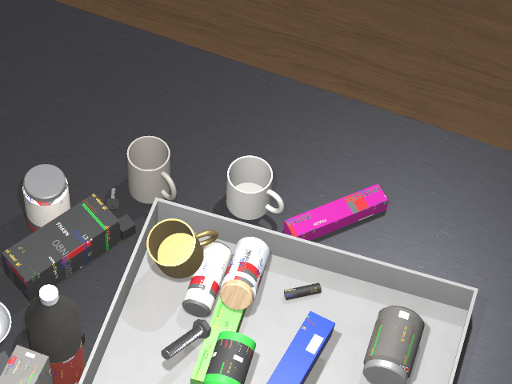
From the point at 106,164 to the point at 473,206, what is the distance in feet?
2.27

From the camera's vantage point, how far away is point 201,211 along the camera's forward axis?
2.99m

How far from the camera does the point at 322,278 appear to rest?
3008 mm

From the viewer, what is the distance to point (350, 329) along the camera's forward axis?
2952 mm

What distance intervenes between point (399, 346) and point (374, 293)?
0.17 m

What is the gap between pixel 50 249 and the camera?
2.94 m

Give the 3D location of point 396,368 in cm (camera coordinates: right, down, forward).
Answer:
(23.9, 30.0, 282.7)

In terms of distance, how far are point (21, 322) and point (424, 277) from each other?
71.7cm

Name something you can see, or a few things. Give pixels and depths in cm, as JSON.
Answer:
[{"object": "jar", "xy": [244, 273], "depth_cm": 288.4}, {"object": "cube", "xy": [126, 226], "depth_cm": 302.2}]

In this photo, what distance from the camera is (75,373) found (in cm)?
278.4

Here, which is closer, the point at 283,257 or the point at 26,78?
the point at 283,257

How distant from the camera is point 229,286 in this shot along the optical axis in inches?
112.90

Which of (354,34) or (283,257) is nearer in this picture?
(283,257)

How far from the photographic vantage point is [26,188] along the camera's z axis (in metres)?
2.94

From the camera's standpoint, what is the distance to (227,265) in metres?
2.98

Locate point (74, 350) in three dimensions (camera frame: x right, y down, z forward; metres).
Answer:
(-0.297, 0.259, 2.722)

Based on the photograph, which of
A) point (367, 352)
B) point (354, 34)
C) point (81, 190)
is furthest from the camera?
point (354, 34)

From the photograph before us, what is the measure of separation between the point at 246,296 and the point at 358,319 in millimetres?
224
